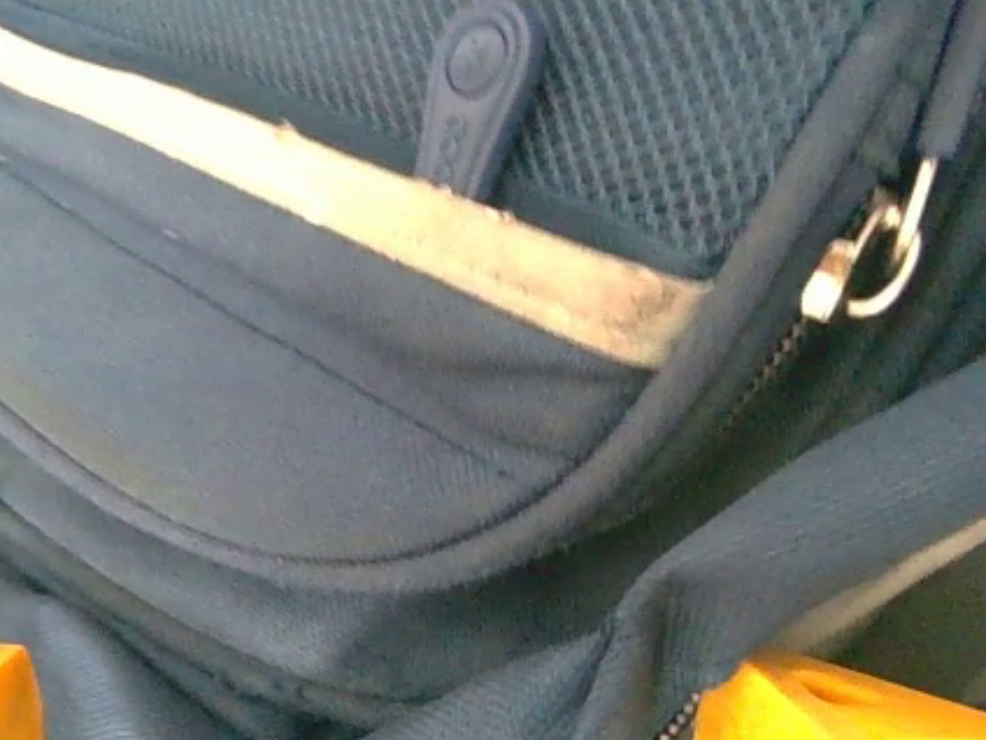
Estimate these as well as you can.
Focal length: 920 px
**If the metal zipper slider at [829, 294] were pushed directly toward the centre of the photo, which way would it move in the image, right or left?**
left

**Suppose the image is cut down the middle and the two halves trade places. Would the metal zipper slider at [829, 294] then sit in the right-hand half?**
no

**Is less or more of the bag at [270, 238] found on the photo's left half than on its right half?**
more

